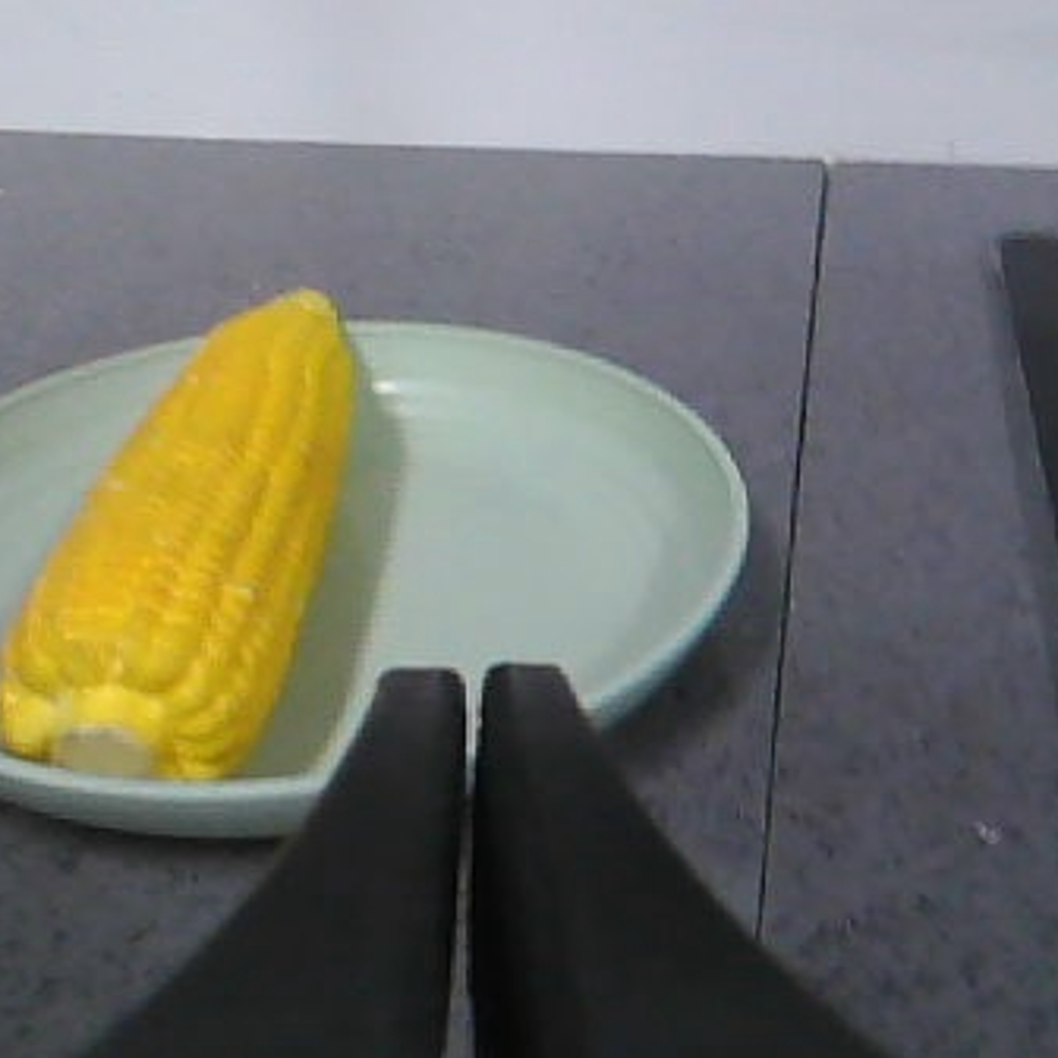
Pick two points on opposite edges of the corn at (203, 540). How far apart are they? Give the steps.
Actual size ≈ 4.7 cm
Edge pixels: (96, 487), (310, 594)
Apparent size = √((310 - 96)² + (594 - 487)²) = 239 px
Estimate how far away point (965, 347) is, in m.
0.47
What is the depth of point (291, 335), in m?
0.37
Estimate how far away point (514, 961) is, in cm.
8.8
